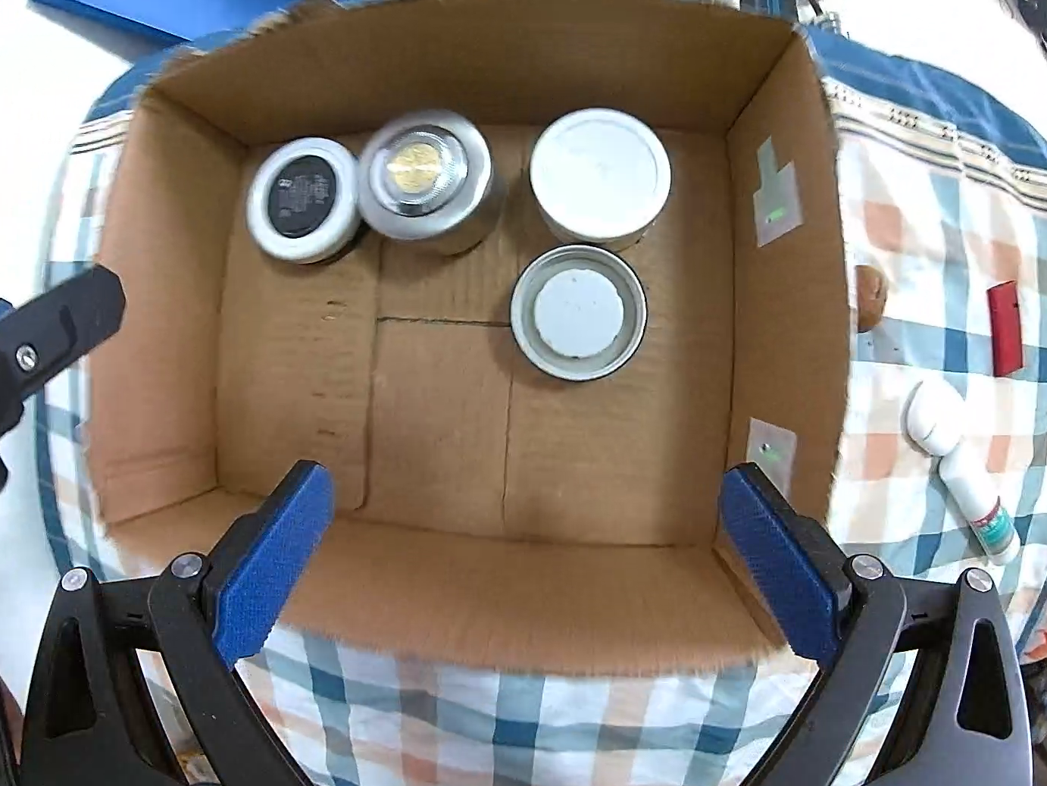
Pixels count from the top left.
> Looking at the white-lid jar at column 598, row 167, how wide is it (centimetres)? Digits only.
7.0
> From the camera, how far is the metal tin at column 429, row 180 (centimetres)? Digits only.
21.2
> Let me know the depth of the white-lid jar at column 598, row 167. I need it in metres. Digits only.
0.216
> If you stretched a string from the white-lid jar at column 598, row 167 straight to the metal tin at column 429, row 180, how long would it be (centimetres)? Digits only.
8.2
